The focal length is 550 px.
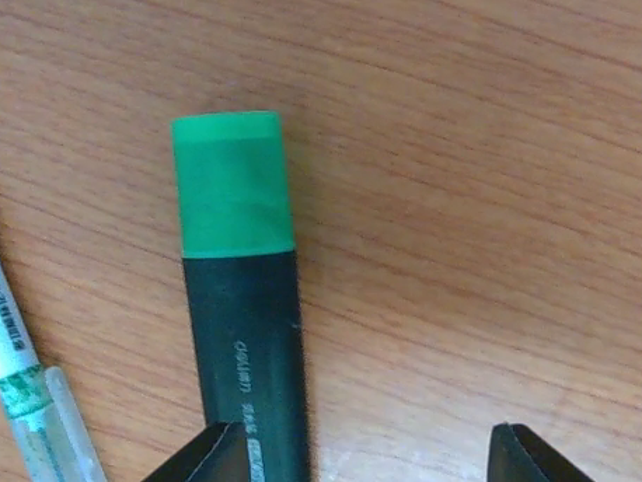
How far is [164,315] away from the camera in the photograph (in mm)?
147

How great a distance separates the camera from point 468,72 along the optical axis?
0.428 ft

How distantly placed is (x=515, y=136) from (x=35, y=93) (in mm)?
122

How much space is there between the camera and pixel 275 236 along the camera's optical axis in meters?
0.127

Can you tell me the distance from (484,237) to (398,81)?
43 millimetres

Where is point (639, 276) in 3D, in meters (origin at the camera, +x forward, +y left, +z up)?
(0.128, -0.078, -0.009)

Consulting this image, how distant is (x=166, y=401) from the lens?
0.487ft

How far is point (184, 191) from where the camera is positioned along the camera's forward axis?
0.422 feet

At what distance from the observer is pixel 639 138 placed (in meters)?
0.125

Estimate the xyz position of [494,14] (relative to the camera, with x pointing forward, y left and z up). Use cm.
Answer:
(12.8, -4.1, 5.4)

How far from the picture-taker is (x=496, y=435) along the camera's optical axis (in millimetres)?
85

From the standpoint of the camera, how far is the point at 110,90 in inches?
5.68

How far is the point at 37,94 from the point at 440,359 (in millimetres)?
124

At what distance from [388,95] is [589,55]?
48mm

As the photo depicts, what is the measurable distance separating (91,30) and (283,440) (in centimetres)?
11.3

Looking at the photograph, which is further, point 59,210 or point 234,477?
point 59,210

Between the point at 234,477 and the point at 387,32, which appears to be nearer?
the point at 234,477

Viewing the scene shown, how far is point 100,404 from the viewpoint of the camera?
0.497 ft

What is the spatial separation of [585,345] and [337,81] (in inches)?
3.53

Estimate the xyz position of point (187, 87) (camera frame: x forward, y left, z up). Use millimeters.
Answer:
(141, 33, 38)
